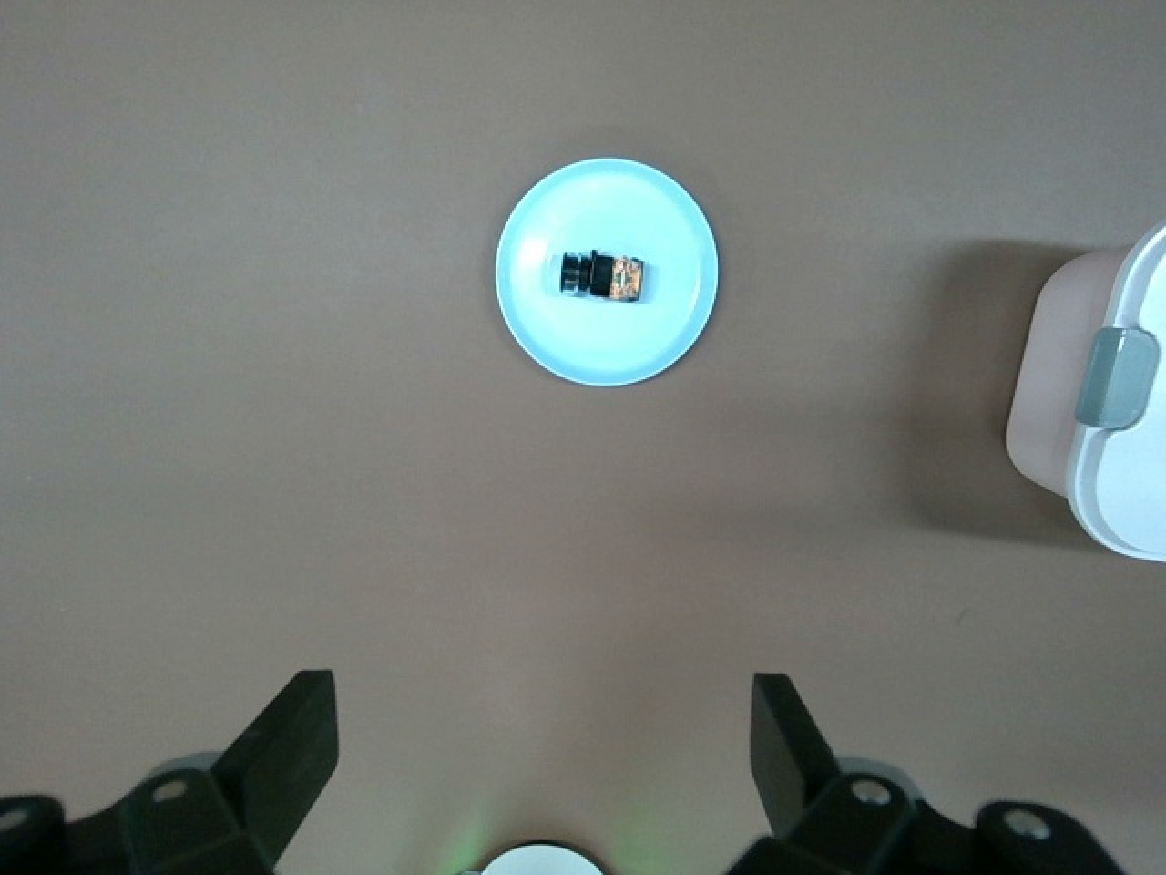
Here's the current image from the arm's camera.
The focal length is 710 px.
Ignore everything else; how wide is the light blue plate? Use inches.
7.3
